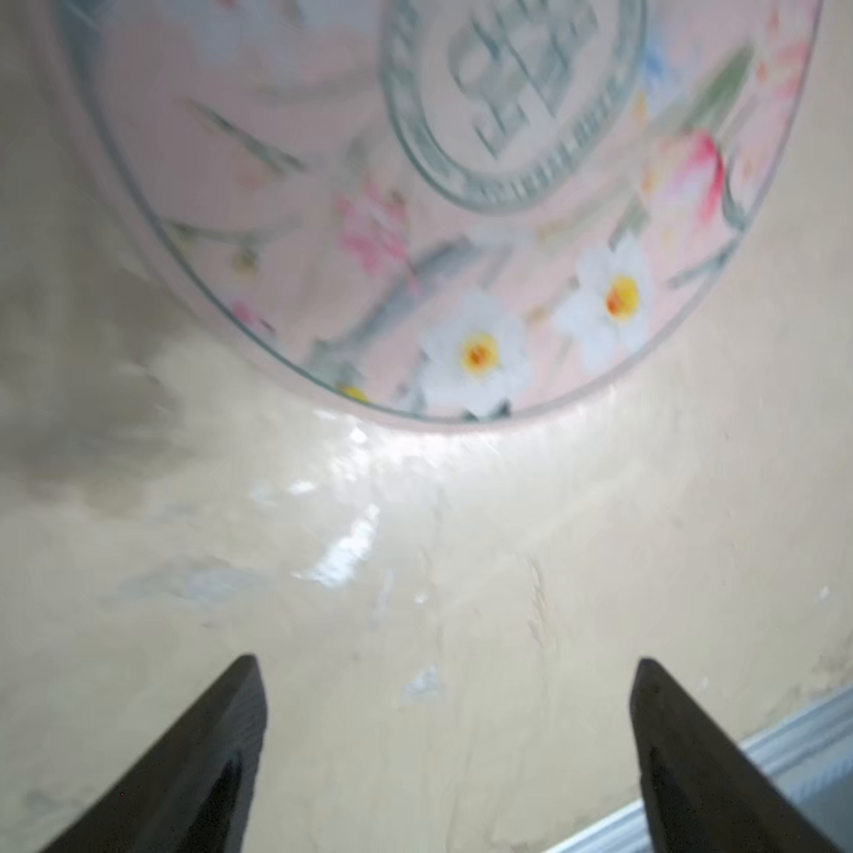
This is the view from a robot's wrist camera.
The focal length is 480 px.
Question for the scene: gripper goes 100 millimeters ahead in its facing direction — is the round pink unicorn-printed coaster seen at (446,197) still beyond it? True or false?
false
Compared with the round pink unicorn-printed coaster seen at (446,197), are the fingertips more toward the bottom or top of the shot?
bottom
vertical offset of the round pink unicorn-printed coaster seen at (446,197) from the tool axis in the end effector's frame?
up: 80 millimeters
